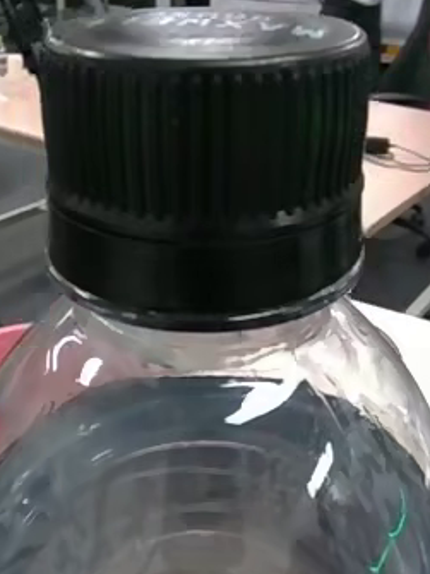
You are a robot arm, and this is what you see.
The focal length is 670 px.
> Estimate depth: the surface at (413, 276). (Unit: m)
It's 2.807 m away.
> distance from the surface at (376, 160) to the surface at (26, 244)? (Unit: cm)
approx 166.5 cm
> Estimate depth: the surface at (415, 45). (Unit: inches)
It's 117.4 in away.
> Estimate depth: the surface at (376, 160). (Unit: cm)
Roughly 183.0 cm from the viewpoint.
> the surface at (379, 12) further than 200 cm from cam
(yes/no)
Yes.
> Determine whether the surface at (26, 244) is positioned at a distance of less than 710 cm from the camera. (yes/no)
Yes.
